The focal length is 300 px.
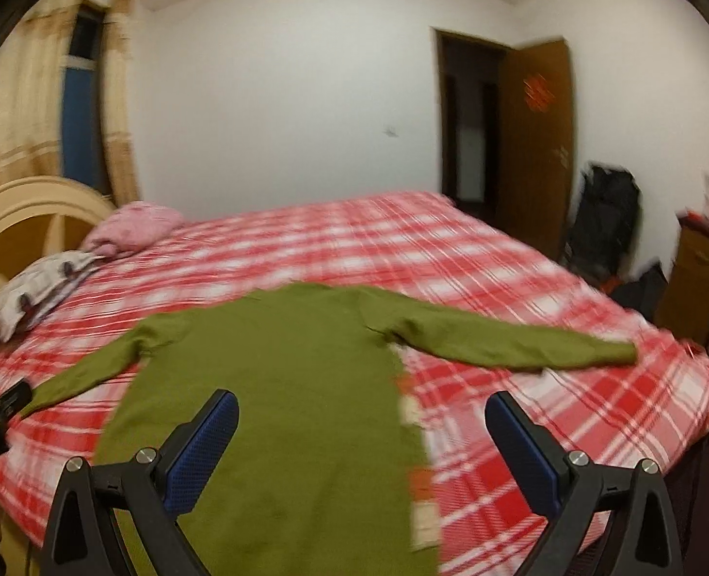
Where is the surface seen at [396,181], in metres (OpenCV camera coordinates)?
(0.345, -0.887, 2.339)

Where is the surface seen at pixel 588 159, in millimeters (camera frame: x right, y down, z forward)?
(1743, -1005, 1570)

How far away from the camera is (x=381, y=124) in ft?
6.937

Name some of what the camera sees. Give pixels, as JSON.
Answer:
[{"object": "wooden cabinet", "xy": [702, 282]}]

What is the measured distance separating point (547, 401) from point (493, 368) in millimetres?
95

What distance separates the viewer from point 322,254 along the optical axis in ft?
2.461

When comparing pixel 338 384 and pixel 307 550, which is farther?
pixel 338 384

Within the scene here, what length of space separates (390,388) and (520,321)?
0.254 metres

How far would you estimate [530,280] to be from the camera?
56.1 cm

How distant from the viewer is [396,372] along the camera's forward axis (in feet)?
1.147

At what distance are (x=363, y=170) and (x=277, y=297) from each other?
6.429 feet

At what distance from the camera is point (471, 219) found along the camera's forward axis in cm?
104.8

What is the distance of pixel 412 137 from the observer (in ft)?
7.232

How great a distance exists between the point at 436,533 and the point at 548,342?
0.944 ft

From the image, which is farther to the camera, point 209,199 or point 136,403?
point 209,199

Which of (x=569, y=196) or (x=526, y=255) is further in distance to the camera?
(x=569, y=196)

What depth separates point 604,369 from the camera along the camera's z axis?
0.264m

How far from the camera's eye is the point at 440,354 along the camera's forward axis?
375 millimetres
